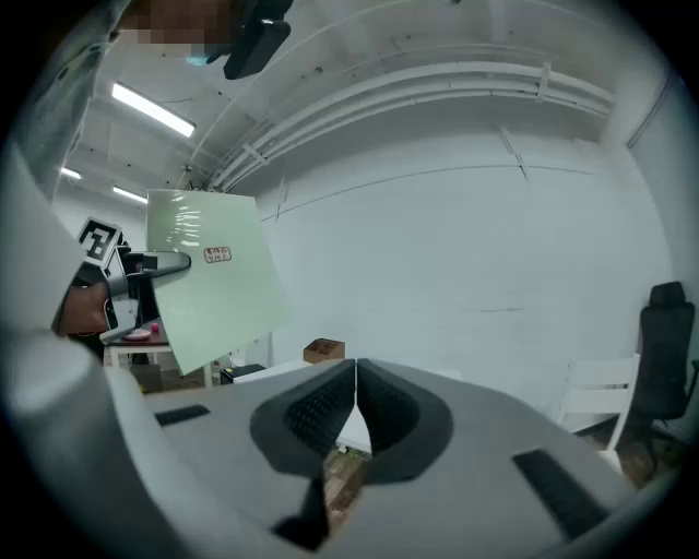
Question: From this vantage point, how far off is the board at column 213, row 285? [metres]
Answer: 0.223 m

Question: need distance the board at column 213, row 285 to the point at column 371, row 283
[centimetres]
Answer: 104.9 cm

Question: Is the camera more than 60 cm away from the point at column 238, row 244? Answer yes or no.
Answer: No

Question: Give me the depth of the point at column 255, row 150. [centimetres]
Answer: 149.4 cm

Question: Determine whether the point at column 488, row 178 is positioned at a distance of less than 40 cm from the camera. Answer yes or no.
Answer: No

